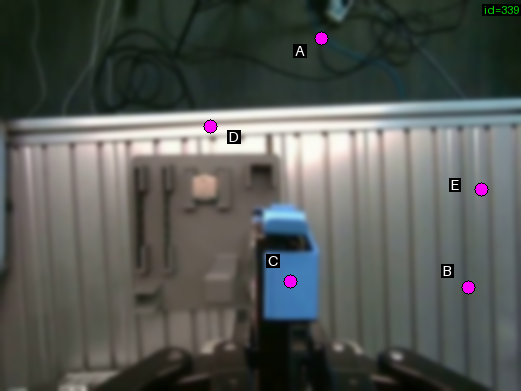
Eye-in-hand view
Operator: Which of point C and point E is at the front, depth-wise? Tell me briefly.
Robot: Point C.
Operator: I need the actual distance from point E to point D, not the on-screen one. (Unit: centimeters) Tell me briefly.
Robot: ~40.4 cm
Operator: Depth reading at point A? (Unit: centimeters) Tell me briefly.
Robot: I'd estimate 130.3 cm.
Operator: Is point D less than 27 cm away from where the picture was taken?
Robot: No
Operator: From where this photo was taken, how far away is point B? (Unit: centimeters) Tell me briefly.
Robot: Its depth is about 47.0 cm.
